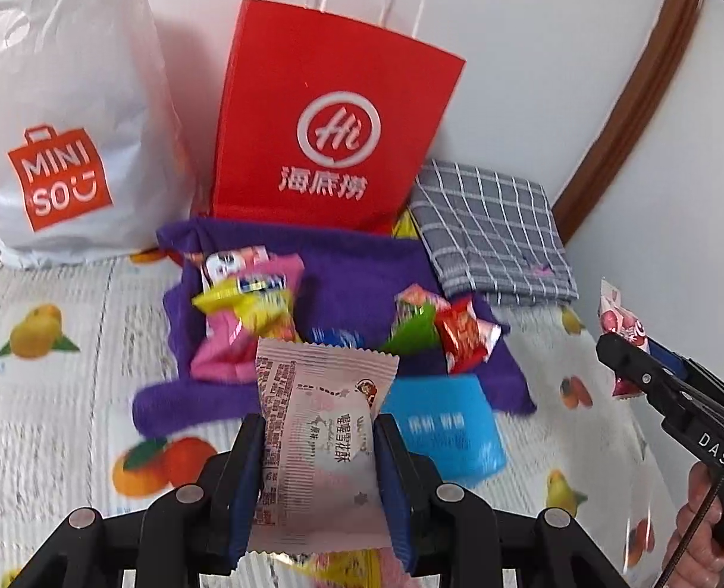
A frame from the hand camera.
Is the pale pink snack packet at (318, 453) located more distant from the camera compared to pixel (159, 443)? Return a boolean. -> false
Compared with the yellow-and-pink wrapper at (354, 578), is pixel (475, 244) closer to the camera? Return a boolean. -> false
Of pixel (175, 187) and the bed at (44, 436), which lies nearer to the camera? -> the bed at (44, 436)
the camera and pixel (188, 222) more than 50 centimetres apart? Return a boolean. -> false
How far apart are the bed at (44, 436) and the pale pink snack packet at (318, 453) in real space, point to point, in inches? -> around 10 inches
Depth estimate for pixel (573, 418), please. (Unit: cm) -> around 40 centimetres
